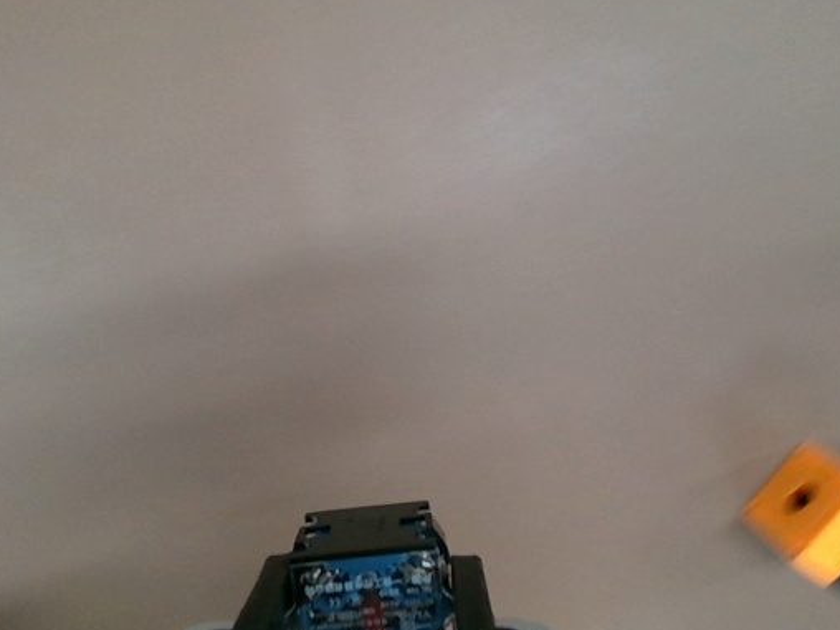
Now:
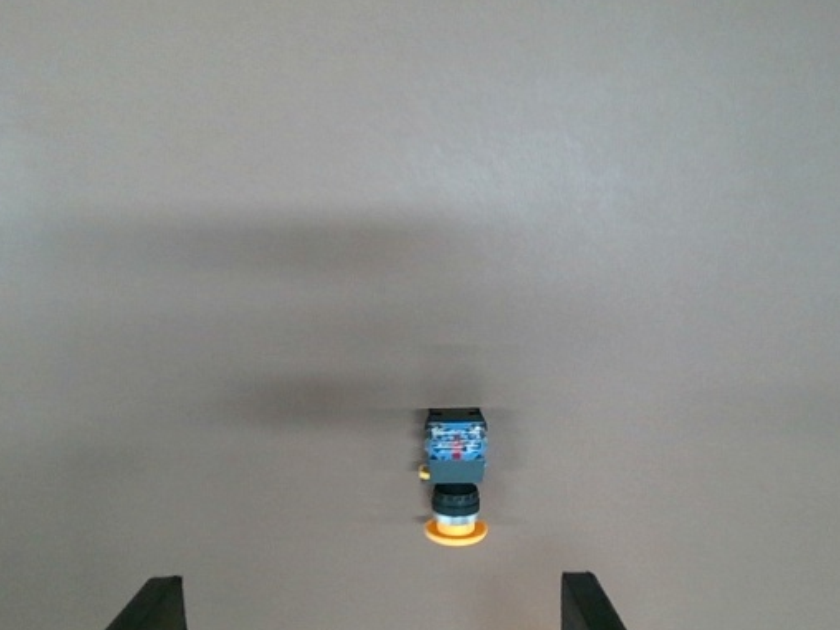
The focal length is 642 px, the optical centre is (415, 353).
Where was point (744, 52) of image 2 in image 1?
out of view
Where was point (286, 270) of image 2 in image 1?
[505, 175]
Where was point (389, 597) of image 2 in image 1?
[645, 437]
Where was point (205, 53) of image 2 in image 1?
[402, 11]
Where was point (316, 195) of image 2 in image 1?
[517, 105]
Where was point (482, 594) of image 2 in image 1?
[723, 412]
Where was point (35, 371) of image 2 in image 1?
[311, 321]
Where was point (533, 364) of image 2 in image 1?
[725, 199]
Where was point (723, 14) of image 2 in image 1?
out of view
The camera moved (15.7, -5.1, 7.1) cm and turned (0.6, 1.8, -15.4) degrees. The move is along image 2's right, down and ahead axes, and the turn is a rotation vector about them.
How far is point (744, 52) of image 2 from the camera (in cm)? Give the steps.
Same point in image 1: out of view, so can't triangulate
Estimated depth ~ 35.3 cm
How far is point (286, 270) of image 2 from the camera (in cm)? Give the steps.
Same point in image 1: (505, 175)
Lens distortion: small
Without the rotation = (505, 175) rotated by (-0.6, -1.8, 15.4) degrees = (527, 210)
Shift in x = 527 - 286 = 241 px
Pixels from centre = 527 - 415 = 112 px
Depth = (focal length * move right - pixels from centre * move ahead) / shift = (642 * 15.7 - 112 * 7.1) / 241 = (10079.4 - 795.2) / 241 = 9284.2 / 241 = 38.5 cm
